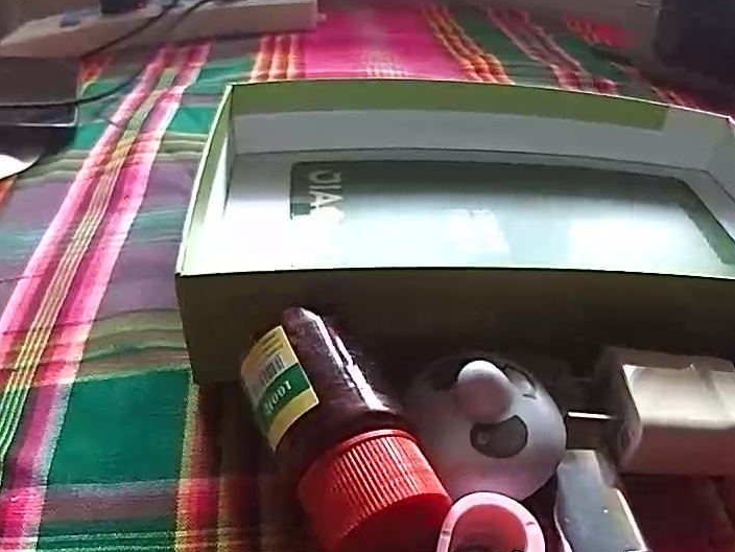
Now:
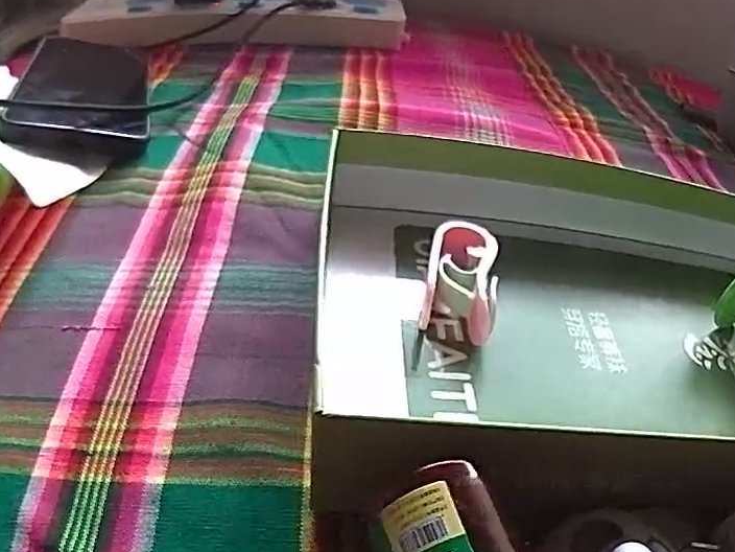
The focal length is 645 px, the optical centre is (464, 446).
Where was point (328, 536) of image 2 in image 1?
[211, 404]
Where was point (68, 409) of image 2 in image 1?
out of view
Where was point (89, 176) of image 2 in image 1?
[24, 162]
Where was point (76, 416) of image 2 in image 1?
[5, 344]
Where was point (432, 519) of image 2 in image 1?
[273, 357]
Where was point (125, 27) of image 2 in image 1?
[58, 41]
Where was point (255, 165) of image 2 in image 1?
[169, 133]
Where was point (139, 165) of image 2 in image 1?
[69, 149]
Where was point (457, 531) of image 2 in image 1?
[292, 360]
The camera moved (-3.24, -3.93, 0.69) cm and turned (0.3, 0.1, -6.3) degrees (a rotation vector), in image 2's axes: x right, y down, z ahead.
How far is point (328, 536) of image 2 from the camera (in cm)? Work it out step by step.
Same point in image 1: (211, 404)
Lens distortion: too large to triangulate
Depth ≈ 15.5 cm
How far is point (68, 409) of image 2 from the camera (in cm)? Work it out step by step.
Same point in image 1: out of view, so can't triangulate
Depth ≈ 16.0 cm
